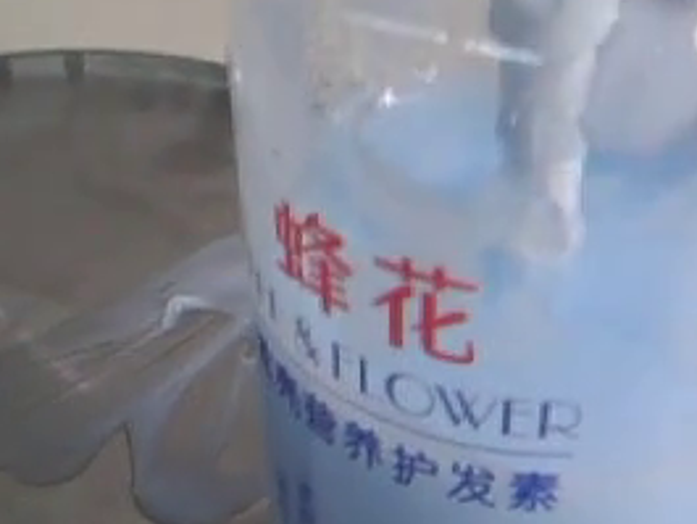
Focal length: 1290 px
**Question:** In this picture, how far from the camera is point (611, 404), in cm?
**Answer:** About 16.8 cm

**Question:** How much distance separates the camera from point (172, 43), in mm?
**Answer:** About 519 mm

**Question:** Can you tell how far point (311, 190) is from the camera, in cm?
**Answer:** About 16.3 cm

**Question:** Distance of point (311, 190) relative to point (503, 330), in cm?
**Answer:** About 3.0 cm

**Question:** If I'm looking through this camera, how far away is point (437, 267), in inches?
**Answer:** About 6.2 in

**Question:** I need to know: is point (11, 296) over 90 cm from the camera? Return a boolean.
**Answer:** False

